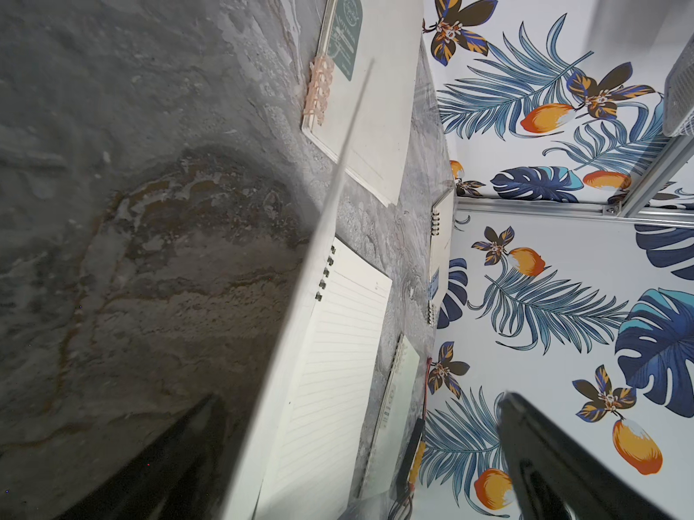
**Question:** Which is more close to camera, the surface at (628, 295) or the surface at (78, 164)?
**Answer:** surface at (78, 164)

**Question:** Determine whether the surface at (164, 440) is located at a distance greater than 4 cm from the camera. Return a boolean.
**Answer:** true

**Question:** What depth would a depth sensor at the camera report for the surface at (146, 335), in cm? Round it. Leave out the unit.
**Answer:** 14

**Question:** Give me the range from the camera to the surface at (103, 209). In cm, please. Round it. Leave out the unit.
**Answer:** 12

